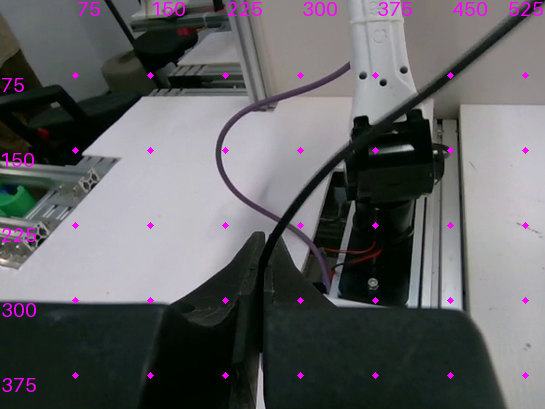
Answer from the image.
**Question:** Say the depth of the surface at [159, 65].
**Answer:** Around 1596 mm.

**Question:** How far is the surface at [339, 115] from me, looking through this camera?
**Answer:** Around 620 mm.

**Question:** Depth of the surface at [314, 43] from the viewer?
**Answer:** Around 590 mm.

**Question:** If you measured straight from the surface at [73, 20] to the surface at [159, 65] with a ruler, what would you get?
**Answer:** Around 1250 mm.

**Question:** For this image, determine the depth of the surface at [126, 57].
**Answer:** Around 2092 mm.

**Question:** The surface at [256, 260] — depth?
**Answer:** Around 110 mm.

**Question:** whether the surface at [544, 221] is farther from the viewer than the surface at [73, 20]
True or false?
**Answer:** False.

